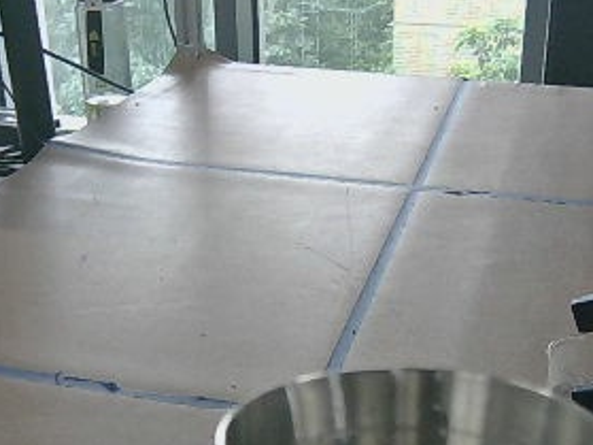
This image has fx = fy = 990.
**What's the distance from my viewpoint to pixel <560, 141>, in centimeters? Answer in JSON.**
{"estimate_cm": 109.3}

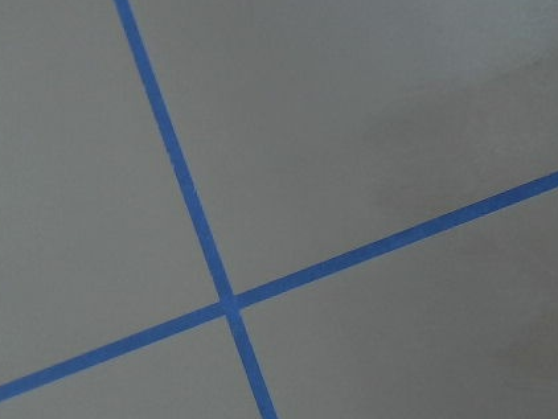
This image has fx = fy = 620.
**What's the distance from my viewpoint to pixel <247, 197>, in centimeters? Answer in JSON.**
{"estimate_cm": 42.3}

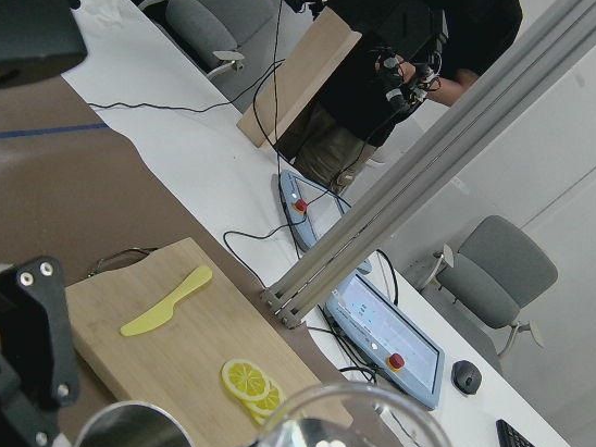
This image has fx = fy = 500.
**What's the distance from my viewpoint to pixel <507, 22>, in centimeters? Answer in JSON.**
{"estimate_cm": 151.9}

